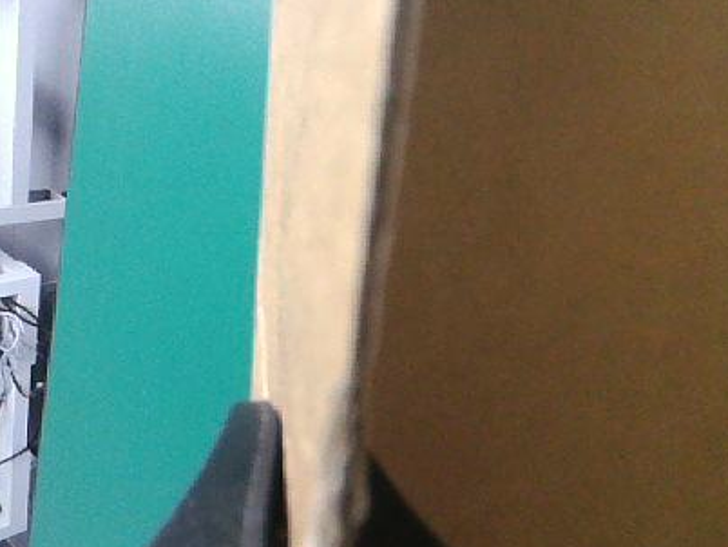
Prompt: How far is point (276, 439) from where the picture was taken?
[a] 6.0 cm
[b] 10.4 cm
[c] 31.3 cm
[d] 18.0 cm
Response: b

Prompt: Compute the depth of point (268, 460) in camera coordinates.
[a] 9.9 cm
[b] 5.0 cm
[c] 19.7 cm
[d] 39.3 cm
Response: a

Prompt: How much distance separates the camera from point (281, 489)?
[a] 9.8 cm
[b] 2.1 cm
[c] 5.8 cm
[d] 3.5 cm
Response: a

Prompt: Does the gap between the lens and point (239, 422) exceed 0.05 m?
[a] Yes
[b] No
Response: a

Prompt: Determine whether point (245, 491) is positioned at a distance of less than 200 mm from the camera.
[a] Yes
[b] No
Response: a

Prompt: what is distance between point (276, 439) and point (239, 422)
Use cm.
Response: 0.6 cm.

